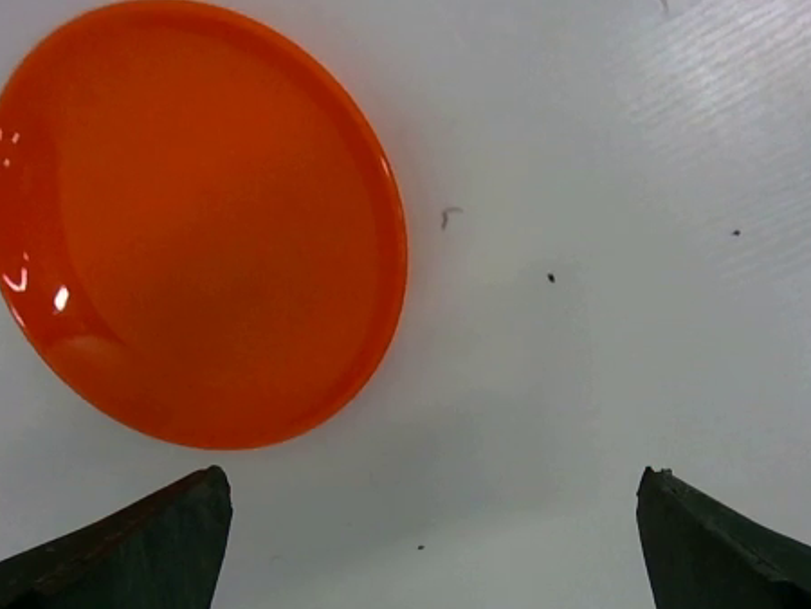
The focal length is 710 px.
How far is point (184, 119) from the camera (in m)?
0.232
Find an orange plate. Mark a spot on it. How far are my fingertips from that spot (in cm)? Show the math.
Where the fingertips would meet: at (430, 489), depth ≈ 14.9 cm
Orange plate: at (190, 200), depth ≈ 24.2 cm
Ahead = object depth - fingertip depth = 24.2 - 14.9 = 9.3 cm
Right of the fingertips ≈ -8.7 cm
Down from the fingertips ≈ -8.7 cm
Total distance = √(ahead² + right² + down²) = √(9.3² + (-8.7)² + (-8.7)²) = 15.4 cm
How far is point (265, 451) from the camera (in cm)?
28.5
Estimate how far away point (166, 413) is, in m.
0.268
